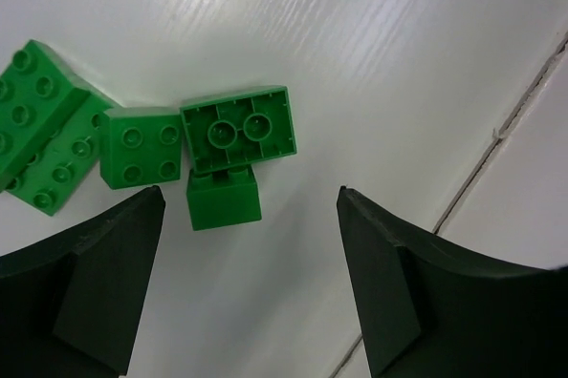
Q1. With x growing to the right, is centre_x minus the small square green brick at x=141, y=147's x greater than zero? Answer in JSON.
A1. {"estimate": "yes"}

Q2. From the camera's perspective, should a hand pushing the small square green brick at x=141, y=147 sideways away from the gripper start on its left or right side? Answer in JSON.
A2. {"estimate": "right"}

